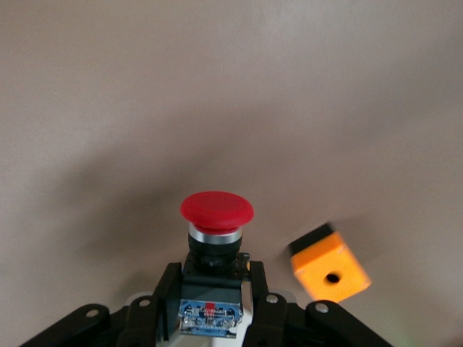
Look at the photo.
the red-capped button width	3.4 cm
